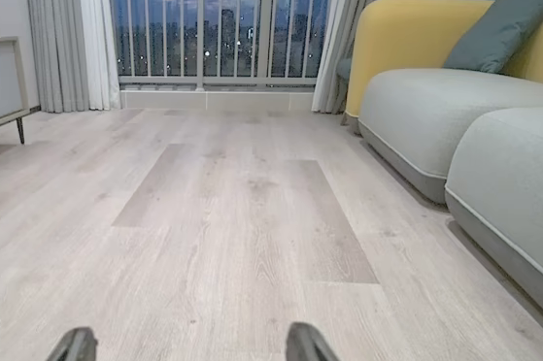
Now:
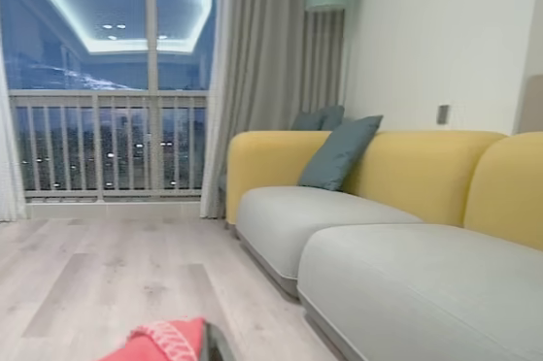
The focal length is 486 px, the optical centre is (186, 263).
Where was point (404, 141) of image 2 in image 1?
out of view
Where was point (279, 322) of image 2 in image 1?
[415, 229]
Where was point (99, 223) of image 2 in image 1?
[197, 114]
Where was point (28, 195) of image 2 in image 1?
[122, 81]
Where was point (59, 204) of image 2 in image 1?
[155, 92]
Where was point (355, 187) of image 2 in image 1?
[523, 70]
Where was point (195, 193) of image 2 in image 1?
[308, 82]
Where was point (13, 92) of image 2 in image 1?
out of view
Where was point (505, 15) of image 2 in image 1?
out of view
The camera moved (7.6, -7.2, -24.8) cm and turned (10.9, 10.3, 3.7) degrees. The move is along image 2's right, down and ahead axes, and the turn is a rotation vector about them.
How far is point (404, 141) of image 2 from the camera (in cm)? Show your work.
Match in image 1: out of view, so can't triangulate
Depth by eye ≈ 234.6 cm
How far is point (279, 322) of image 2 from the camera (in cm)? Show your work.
Match in image 1: (415, 229)
Lens distortion: small
Corrected for the turn = (415, 229) rotated by (-10.9, -10.3, -3.7) degrees = (316, 310)
Parallax in x = 316 - 279 = 37 px
Pixels from centre = 316 - 186 = 130 px
Depth = (focal length · move right - pixels from centre · move ahead) / parallax = (486 · 7.6 - 130 · (-24.8)) / 37 = (3693.6 - (-3224)) / 37 = 6917.6 / 37 = 187.0 cm
